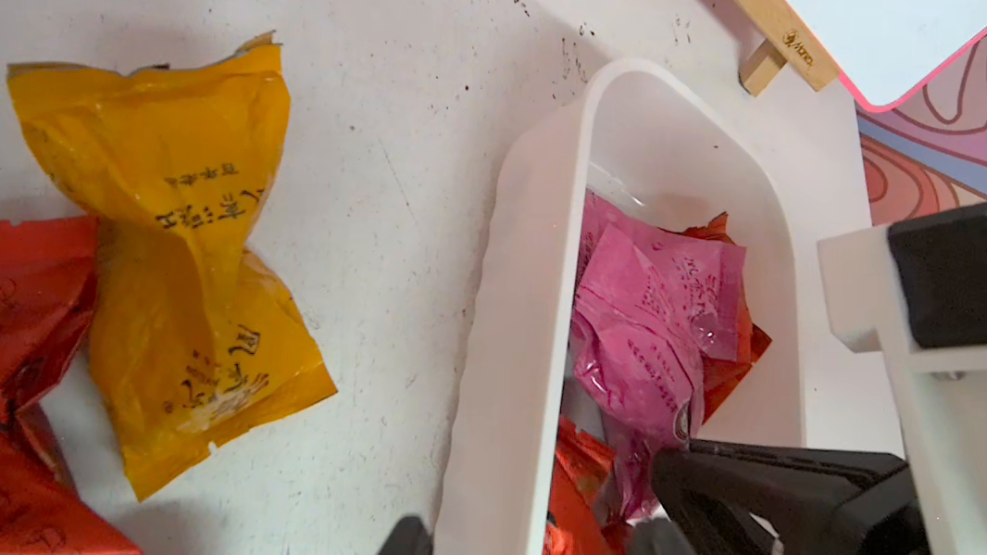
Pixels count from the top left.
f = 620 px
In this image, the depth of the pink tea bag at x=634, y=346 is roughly 24 cm.
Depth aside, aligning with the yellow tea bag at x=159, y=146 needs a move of 8 cm to the left and 4 cm up.
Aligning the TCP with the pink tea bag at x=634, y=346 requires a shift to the right.
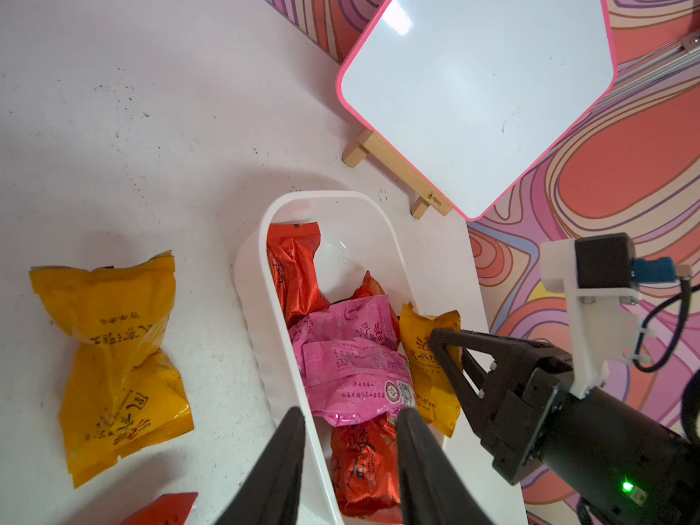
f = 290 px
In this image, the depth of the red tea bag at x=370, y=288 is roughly 30 cm.
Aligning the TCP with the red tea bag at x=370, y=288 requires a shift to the right.
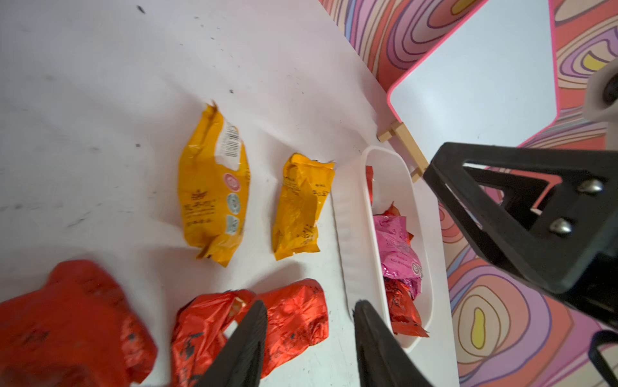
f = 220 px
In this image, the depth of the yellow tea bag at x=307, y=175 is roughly 22 cm.
